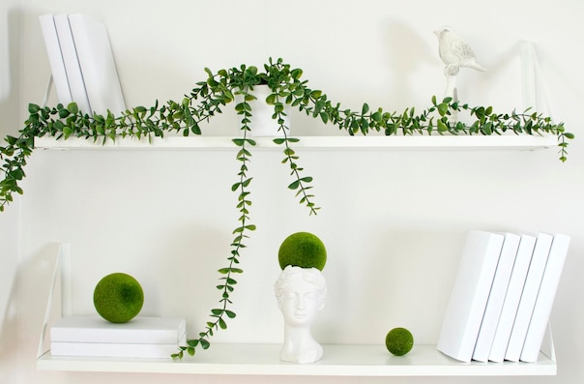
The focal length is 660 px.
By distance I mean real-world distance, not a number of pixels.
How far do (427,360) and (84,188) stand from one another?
73cm

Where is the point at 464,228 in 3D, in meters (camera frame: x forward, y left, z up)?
(1.28, -0.33, -0.07)

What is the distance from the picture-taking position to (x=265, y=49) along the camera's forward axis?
129 cm

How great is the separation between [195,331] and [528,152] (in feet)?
2.41

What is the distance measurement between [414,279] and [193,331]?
444 millimetres

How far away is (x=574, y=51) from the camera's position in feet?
4.16

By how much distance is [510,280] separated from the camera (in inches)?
44.7

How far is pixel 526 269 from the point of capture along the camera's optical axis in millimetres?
1135

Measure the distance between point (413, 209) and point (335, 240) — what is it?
0.54ft

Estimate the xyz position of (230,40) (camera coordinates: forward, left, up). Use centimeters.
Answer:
(129, 12, 30)

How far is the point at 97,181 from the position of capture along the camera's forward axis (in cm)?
131

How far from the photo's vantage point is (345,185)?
1286mm

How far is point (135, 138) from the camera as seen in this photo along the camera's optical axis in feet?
3.74

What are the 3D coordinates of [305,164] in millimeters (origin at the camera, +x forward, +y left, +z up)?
(1283, -25, 53)

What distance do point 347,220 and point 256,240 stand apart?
182mm

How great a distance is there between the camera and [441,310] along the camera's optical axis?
128cm

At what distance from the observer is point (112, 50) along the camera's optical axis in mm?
1294

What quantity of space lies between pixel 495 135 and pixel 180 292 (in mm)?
663
